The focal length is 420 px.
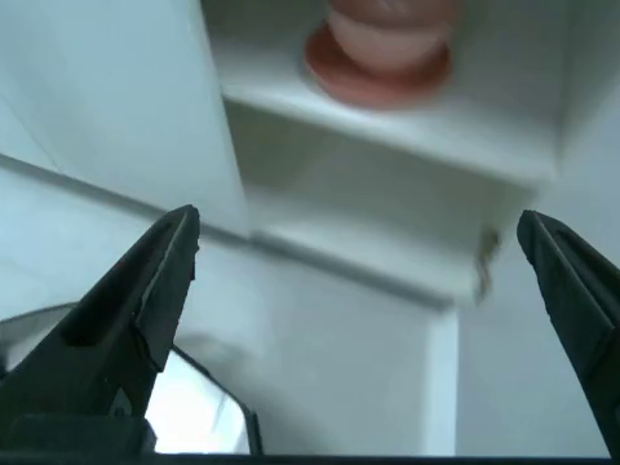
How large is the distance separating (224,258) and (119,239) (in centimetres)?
22.6

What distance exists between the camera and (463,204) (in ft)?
2.400

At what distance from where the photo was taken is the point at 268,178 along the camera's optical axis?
78.5 cm

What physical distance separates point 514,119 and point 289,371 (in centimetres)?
51.3

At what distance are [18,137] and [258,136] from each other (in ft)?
1.314

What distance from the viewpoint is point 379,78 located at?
1.521 feet

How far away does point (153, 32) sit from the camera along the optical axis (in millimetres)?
416

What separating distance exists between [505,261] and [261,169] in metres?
0.463

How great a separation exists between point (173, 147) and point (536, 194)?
0.440 metres

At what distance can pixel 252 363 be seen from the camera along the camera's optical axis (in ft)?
2.381

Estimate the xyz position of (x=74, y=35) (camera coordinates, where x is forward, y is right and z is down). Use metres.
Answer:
(0.462, -0.251, -0.210)

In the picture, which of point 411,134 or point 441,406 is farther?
point 441,406

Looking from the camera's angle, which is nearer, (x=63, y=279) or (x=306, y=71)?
(x=306, y=71)

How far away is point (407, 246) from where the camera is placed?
27.36 inches

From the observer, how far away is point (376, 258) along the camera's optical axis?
0.686 meters

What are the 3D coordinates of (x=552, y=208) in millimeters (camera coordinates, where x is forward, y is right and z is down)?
(393, 232, -23)

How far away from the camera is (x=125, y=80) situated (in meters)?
0.489

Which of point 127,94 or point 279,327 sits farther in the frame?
point 279,327

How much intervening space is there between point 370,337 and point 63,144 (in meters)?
0.590

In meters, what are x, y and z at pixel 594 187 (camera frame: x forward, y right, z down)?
(0.314, 0.219, -0.034)

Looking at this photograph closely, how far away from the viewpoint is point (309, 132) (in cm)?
84.1
